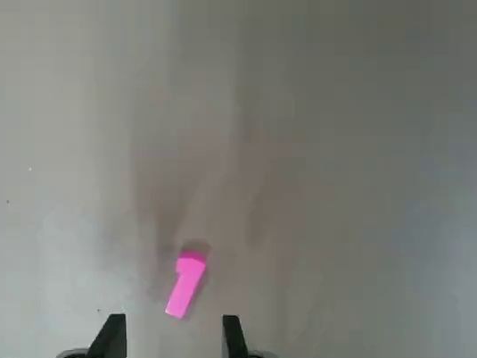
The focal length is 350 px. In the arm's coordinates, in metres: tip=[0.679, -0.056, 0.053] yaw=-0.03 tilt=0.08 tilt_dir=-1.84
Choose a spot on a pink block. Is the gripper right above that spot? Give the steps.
Pink block: at (190, 265)
Where the gripper would land: (181, 293)
Gap right in the picture ~ 0.006 m
Gap up in the picture ~ 0.016 m
Picture right, in the arm's axes = (cos(yaw), sin(yaw)) = (cos(-0.03), sin(-0.03)) = (1.000, -0.030)
Picture up, in the arm's axes = (-sin(yaw), cos(yaw)) = (0.030, 1.000)
Move = gap right * picture right + gap up * picture up = 0.006 * (1.000, -0.030) + 0.016 * (0.030, 1.000) = (0.006, 0.016) m
New position = tip + move = (0.679, -0.056) + (0.006, 0.016) = (0.685, -0.040) m
Distance to move = sqrt(0.006**2 + 0.016**2) = 0.017 m
Lined up (within 0.02 m)? 0.017 < 0.02, so yes
